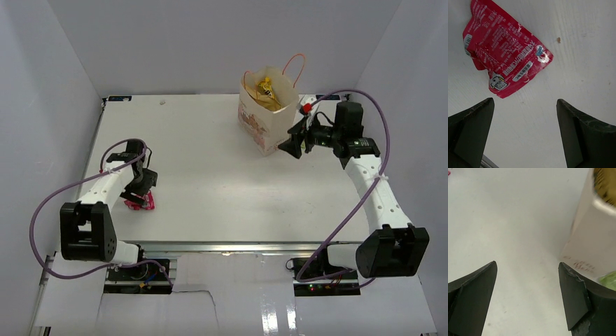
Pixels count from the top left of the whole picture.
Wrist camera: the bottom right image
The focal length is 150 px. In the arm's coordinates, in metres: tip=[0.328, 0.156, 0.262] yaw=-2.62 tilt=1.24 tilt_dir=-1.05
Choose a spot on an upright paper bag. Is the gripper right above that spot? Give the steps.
Upright paper bag: at (607, 238)
Going straight down, the gripper lands at: (530, 287)
Error right in the image ≈ 0.111 m
Error up in the image ≈ 0.050 m
Image right, in the arm's axes = (cos(yaw), sin(yaw)) = (cos(-2.62), sin(-2.62)) = (-0.867, -0.498)
Image up, in the arm's axes = (-sin(yaw), cos(yaw)) = (0.498, -0.867)
Move = error right * image right + error up * image up = 0.111 * (-0.867, -0.498) + 0.050 * (0.498, -0.867) = (-0.071, -0.099) m
New position = tip + move = (0.328, 0.156) + (-0.071, -0.099) = (0.257, 0.057) m
Distance to move = sqrt((-0.071)^2 + (-0.099)^2) = 0.122 m
Lined up (within 0.02 m)? 0.122 >= 0.02, so no
